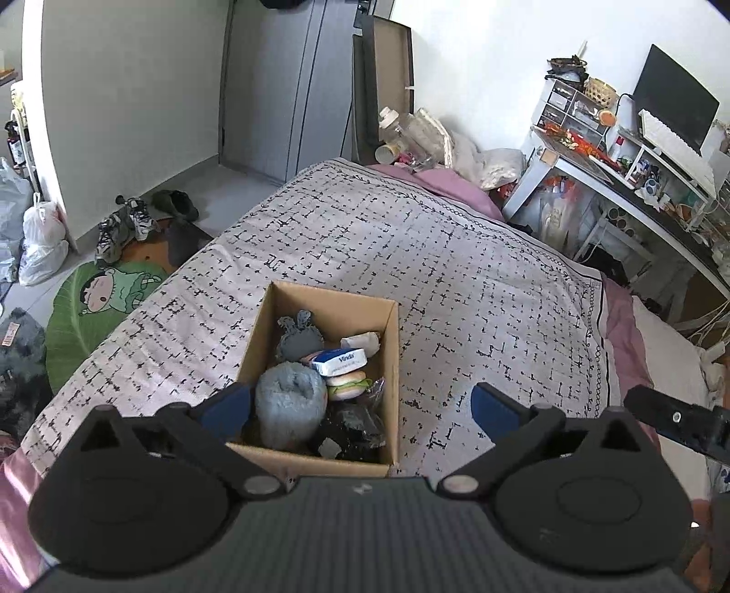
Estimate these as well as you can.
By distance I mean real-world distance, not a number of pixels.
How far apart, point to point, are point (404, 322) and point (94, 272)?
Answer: 117.5 cm
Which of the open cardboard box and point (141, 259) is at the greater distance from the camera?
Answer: Point (141, 259)
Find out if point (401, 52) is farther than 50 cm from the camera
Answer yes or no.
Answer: Yes
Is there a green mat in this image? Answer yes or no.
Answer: Yes
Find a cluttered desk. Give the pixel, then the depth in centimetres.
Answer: (639, 174), 73.1 cm
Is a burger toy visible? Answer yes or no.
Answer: Yes
